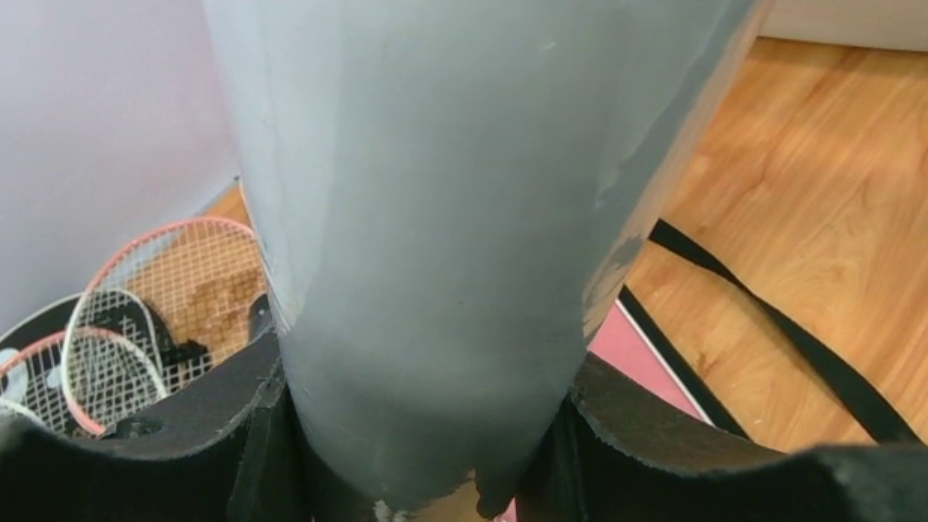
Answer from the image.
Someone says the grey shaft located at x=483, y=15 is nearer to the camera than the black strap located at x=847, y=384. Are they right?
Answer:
Yes
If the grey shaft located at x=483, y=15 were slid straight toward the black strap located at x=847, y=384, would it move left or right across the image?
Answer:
Right
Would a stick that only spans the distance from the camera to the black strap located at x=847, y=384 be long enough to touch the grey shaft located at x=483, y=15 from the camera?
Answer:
Yes
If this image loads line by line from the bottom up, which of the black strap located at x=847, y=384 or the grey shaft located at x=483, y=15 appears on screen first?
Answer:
The black strap
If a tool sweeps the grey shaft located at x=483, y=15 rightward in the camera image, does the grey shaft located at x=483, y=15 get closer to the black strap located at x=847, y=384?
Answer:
Yes
